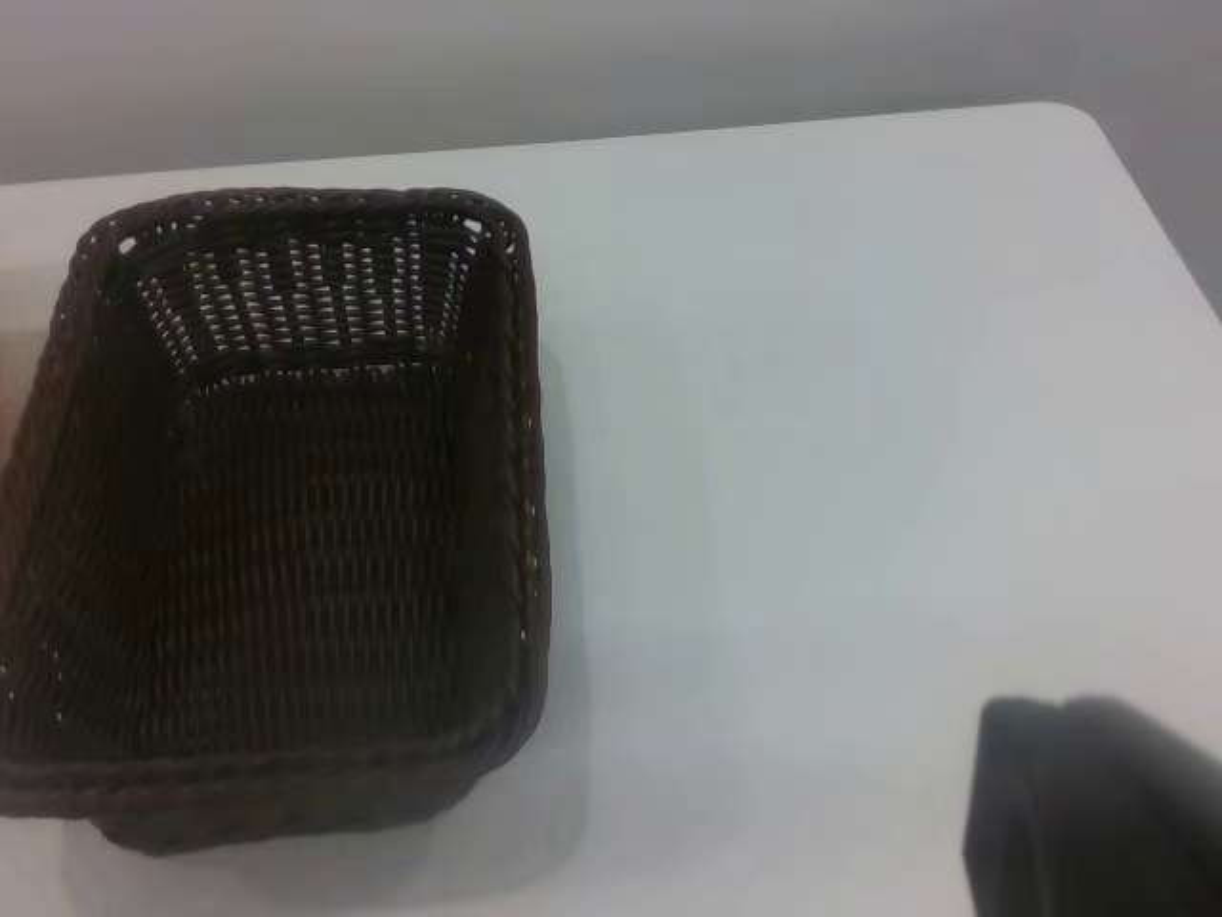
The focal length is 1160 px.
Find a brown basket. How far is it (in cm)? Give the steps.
Pixel: (273, 530)
Edges: (274, 190), (274, 833)
Size in pixels = 833 - 190 = 643 px
True size ~ 29.0 cm
Distance = focal length * true size / size in pixels = 1160 * 29.0 / 643 = 52.3 cm
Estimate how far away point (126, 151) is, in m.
0.796
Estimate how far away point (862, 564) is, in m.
0.534
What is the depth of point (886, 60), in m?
0.796
